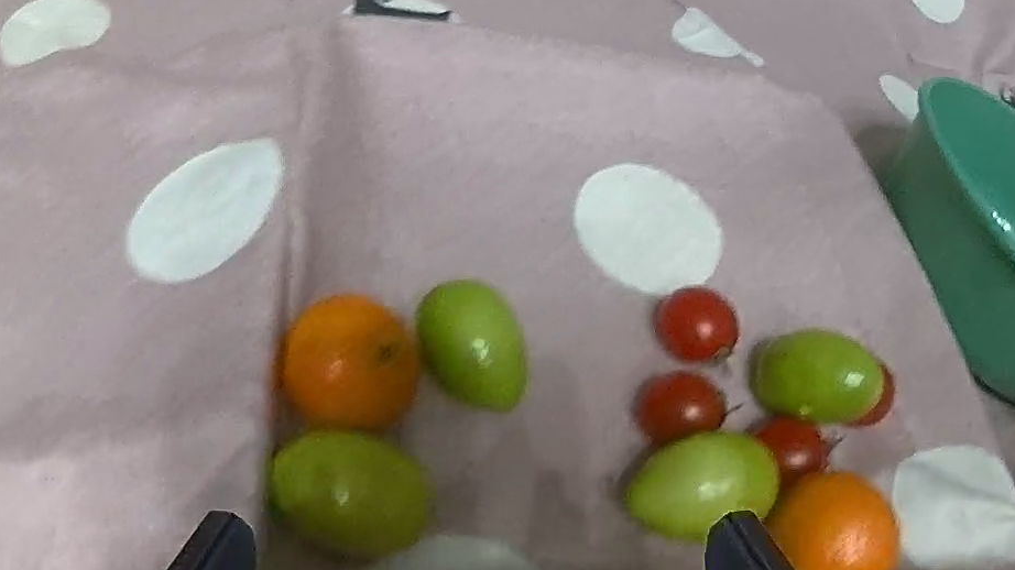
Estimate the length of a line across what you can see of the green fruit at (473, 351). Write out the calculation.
Physical span ≈ 4.3 cm
Edge pixels: (456, 281), (488, 408)
Span in pixels = √((488 − 456)² + (408 − 281)²) = 131 px
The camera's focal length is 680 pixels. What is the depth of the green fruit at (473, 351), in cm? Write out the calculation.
Distance from the camera = focal length × physical span ÷ span in pixels = 680 × 4.3 ÷ 131 = 22.3 cm
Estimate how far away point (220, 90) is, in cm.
27.8
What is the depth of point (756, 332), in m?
0.273
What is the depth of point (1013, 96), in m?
0.494
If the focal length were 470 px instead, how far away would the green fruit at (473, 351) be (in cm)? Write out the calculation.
Distance from the camera = focal length × physical span ÷ span in pixels = 470 × 4.3 ÷ 131 = 15.4 cm
